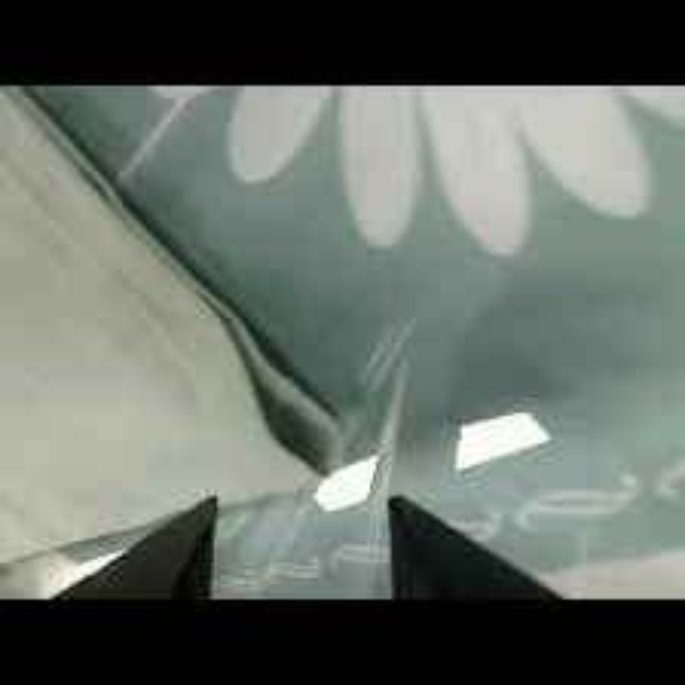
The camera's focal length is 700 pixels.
what is distance of point (243,221) to the camera
about 16.0 cm
Point (402,148) nearer to the lens than point (319,313)? Return a boolean.
true
Which is nearer in depth, point (285,258) or point (518,203)?
point (518,203)
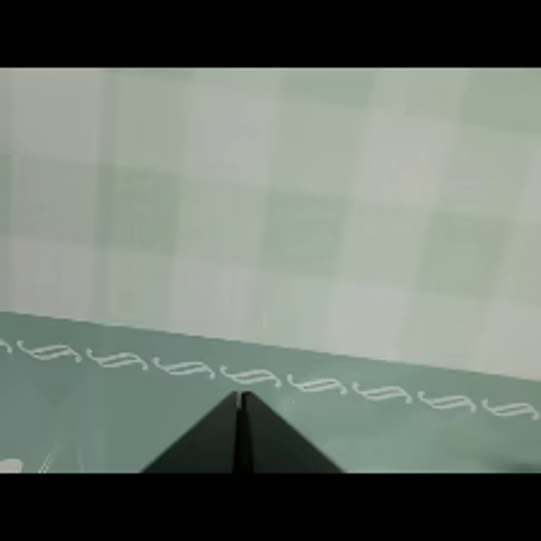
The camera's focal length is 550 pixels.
what is distance of point (387,312) to the camera
about 29.1 cm
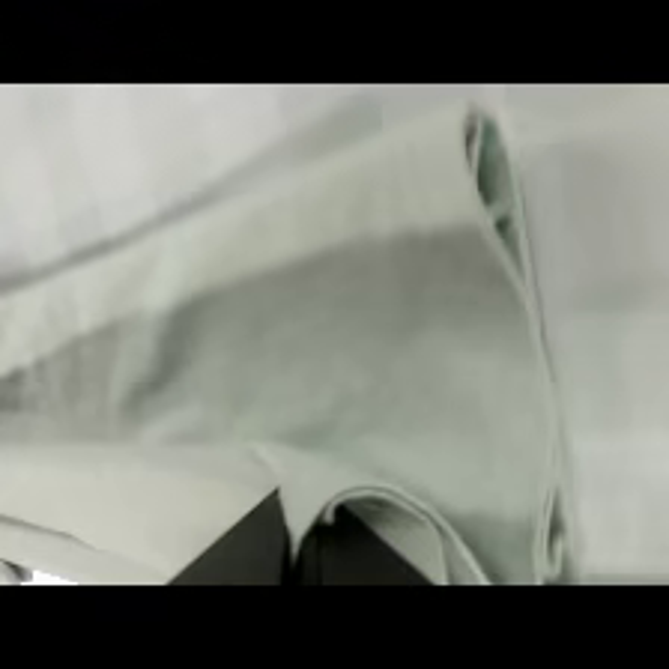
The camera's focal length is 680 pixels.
what is distance of point (655,416) to the camera
about 18.5 cm
